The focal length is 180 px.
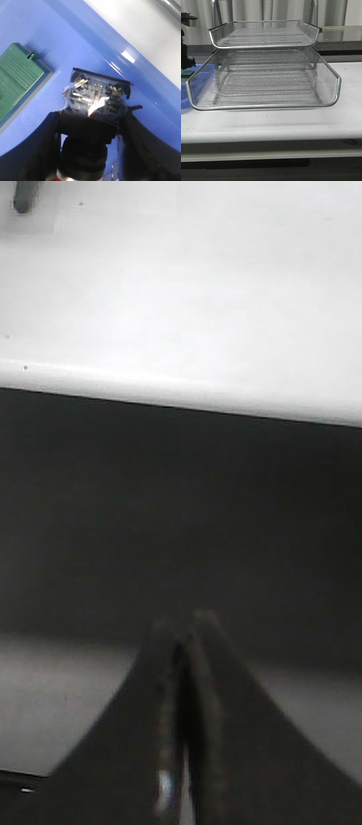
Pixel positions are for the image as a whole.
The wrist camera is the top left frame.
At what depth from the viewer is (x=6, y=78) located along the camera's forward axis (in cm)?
18.0

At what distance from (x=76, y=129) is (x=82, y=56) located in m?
0.105

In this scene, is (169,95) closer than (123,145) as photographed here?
No

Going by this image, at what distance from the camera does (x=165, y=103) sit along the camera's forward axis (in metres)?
0.176

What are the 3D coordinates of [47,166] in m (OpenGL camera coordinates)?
(-0.020, -0.035, -0.088)

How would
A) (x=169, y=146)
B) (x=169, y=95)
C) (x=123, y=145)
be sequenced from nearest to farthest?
(x=169, y=146)
(x=123, y=145)
(x=169, y=95)

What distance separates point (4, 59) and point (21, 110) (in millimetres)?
62

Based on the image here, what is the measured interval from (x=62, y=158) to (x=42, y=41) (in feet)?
0.442

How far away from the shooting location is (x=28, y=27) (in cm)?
20.3

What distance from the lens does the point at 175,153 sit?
0.073 metres

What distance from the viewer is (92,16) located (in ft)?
0.553

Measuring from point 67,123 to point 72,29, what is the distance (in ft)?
0.396

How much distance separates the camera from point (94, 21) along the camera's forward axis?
0.169 m

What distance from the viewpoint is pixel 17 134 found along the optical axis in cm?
21.8

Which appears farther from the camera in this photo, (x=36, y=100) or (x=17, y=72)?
(x=36, y=100)

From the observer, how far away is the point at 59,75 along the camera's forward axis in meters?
0.204

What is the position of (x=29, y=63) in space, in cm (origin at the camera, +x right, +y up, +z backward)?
(-5.8, 2.6, -17.7)
